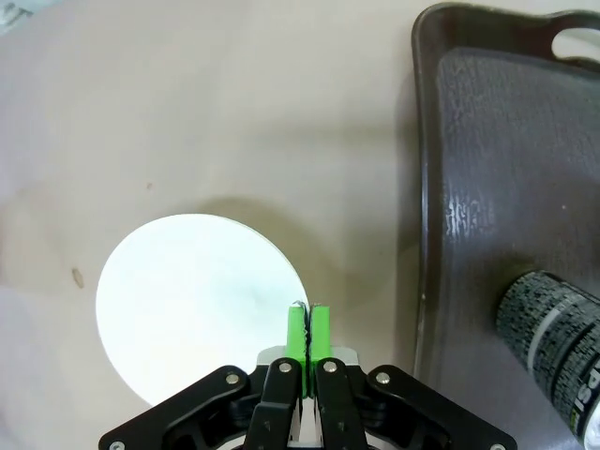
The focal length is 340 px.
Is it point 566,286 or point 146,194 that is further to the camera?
point 146,194

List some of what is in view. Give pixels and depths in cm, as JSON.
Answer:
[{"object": "black can", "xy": [558, 332], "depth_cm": 11.2}]

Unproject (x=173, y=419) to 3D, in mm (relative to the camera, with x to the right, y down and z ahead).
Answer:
(-33, 49, 75)

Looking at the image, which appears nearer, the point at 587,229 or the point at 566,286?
the point at 566,286

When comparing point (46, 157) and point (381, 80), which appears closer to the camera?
point (381, 80)

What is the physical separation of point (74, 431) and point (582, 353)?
410 millimetres

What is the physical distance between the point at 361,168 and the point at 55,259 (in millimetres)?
236

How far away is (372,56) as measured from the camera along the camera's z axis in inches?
6.82

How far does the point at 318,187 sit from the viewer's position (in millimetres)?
188

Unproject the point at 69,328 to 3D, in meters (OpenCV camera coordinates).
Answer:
(-0.190, 0.080, 0.227)

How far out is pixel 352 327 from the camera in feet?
0.65

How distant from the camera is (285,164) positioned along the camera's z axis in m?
0.19

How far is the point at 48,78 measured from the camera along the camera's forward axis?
0.20 meters

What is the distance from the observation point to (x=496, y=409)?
7.53 inches

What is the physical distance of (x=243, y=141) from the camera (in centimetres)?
18.9

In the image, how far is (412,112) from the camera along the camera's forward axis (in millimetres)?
176

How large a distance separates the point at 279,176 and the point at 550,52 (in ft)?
0.62

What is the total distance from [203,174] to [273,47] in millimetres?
86
